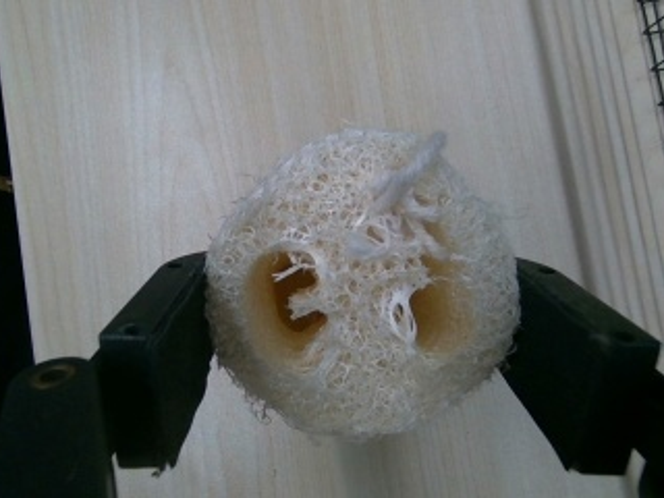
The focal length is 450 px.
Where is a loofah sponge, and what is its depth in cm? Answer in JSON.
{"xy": [362, 312], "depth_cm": 7.4}
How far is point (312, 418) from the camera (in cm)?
7.7
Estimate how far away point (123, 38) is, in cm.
17.9
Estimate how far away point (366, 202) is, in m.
0.072
